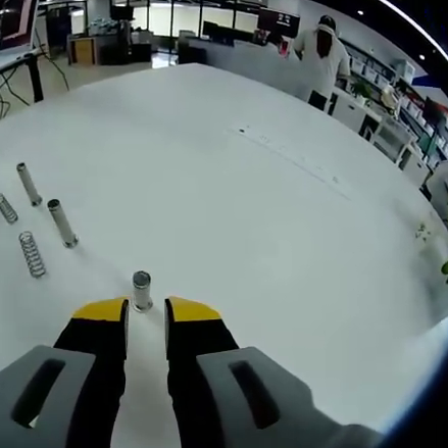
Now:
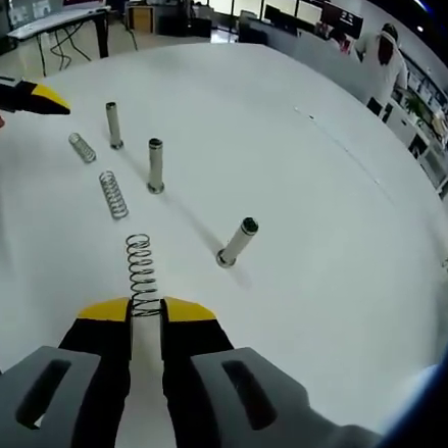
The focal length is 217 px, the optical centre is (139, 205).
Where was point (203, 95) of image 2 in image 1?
[126, 132]
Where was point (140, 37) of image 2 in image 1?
[82, 70]
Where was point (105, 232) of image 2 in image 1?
[29, 289]
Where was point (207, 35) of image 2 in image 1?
[148, 59]
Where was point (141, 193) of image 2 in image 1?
[58, 248]
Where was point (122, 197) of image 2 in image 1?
[40, 256]
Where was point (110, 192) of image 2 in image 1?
[29, 251]
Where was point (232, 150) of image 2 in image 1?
[149, 189]
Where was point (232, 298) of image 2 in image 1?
[152, 342]
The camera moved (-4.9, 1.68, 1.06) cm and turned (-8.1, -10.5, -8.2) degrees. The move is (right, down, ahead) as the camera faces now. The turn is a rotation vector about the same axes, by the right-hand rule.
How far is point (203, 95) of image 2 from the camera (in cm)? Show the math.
In image 1: (126, 132)
Lens distortion: too large to triangulate
Depth by eye ≈ 33.7 cm
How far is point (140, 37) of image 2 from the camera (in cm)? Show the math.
In image 1: (82, 70)
Lens distortion: too large to triangulate
Depth by eye ≈ 351.0 cm
